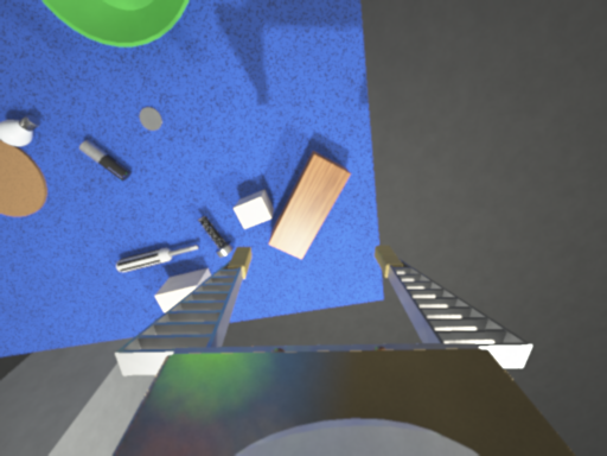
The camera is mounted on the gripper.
In the photo, the bolt at <217, 236> is found to the left of the gripper.
In the photo, the bulb at <18, 131> is found to the left of the gripper.
In the photo, the battery at <104, 159> is found to the left of the gripper.
In the photo, the coaster at <20, 182> is found to the left of the gripper.
